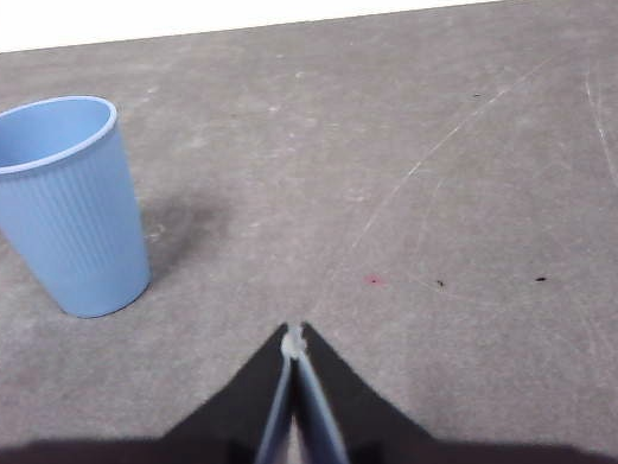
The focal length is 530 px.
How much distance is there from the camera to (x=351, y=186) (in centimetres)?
38.6

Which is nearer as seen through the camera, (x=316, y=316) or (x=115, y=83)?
(x=316, y=316)

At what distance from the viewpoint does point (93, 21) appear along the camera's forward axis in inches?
28.94

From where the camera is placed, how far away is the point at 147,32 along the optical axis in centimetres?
74.0

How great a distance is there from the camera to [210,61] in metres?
0.642

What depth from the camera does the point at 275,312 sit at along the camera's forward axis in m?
0.296

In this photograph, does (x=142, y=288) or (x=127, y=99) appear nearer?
(x=142, y=288)

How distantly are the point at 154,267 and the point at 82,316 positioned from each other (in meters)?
0.052

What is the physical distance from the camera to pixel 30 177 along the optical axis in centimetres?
24.0

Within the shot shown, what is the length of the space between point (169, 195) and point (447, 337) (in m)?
0.240

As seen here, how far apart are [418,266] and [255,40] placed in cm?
47.2

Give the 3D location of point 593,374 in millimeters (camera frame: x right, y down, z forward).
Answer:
(126, 63, 242)

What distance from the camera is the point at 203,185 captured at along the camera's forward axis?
1.358 feet

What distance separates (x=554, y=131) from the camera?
410mm

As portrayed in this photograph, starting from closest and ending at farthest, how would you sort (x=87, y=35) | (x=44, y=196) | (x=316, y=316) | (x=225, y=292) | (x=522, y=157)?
1. (x=44, y=196)
2. (x=316, y=316)
3. (x=225, y=292)
4. (x=522, y=157)
5. (x=87, y=35)

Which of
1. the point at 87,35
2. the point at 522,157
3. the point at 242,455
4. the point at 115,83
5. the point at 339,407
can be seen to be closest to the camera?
the point at 242,455

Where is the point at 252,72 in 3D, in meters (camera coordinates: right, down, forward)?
(-0.063, -0.176, 0.592)

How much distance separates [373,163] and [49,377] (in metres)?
0.260

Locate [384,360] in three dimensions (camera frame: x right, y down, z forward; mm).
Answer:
(37, 62, 261)

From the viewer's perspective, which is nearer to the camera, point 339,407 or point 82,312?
point 339,407

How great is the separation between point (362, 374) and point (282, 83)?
38.0cm

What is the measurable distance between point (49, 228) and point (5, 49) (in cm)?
65.2

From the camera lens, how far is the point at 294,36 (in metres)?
0.678
